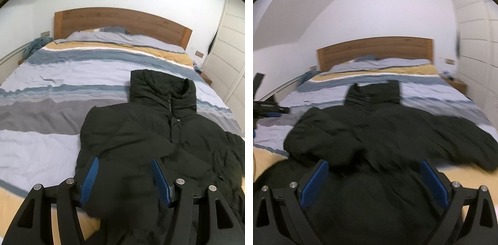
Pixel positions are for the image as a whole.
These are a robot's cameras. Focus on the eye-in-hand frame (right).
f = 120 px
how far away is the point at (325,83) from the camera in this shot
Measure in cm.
106.3
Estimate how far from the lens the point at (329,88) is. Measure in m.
0.934
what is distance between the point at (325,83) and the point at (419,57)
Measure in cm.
127.9
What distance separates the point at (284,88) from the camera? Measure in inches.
53.2
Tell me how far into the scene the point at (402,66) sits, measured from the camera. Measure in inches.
48.0
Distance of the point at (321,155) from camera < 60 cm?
Yep
